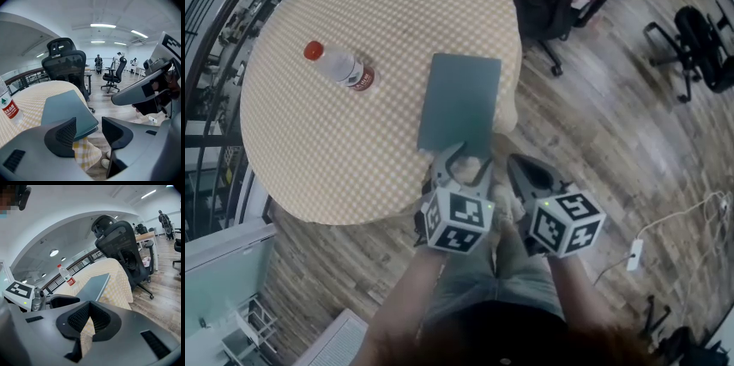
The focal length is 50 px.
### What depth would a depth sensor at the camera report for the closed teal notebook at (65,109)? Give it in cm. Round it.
around 16 cm

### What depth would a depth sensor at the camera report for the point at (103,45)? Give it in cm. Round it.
around 391 cm

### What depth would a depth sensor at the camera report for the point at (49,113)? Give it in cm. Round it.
around 14 cm

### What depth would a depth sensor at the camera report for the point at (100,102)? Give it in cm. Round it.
around 127 cm

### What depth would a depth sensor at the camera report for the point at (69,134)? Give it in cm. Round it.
around 6 cm

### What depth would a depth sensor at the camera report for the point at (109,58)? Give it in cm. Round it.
around 446 cm

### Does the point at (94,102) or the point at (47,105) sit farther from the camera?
the point at (94,102)

